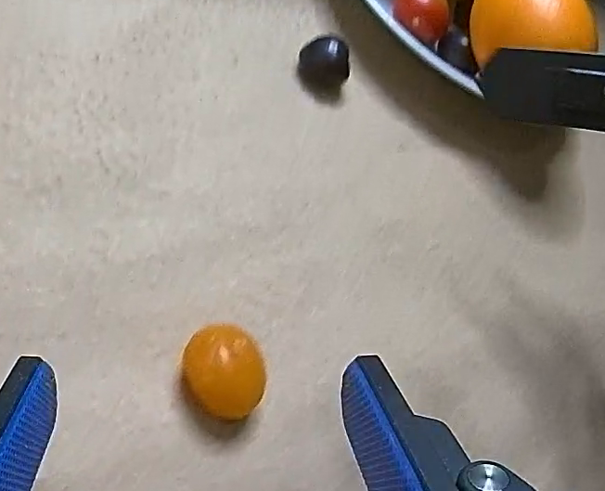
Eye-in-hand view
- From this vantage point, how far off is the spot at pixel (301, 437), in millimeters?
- approx. 181 mm
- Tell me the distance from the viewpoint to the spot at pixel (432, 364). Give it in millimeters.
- approx. 214 mm
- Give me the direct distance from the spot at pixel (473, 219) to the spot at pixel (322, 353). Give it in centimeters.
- approx. 11 cm
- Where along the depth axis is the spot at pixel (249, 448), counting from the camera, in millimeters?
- approx. 172 mm
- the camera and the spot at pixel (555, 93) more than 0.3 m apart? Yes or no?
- no
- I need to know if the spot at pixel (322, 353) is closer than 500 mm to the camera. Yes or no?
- yes
